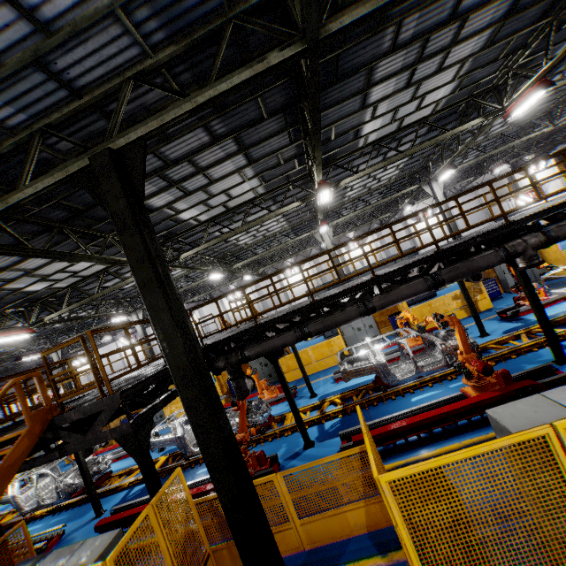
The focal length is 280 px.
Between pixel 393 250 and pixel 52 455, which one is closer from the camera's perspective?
pixel 52 455

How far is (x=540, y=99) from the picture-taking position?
1483 centimetres

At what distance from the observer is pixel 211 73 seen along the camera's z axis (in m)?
4.53

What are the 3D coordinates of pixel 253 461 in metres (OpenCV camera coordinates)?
(-0.86, 5.18, 8.22)

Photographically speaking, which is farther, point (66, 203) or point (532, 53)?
point (532, 53)

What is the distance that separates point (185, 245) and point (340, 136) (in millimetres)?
9134

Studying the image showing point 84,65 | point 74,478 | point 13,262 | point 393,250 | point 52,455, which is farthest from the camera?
point 393,250

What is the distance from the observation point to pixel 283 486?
219 inches

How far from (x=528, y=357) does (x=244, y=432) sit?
920cm

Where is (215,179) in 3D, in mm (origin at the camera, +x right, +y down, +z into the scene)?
(-2247, -3451, 9398)

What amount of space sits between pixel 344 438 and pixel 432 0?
10627 millimetres

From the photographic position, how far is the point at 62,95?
471 centimetres

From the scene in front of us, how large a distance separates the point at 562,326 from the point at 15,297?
2176cm

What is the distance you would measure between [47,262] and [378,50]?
489 inches

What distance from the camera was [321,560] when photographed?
5145mm

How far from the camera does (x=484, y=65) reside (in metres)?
9.14

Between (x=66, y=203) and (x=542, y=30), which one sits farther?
(x=542, y=30)

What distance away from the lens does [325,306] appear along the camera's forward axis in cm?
889

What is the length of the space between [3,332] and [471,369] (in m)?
18.0

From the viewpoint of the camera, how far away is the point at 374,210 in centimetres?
2762

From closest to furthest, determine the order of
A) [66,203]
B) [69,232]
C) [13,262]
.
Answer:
[66,203], [69,232], [13,262]

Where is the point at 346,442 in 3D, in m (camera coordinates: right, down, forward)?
(1.79, 4.51, 8.00)

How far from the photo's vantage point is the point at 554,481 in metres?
3.12
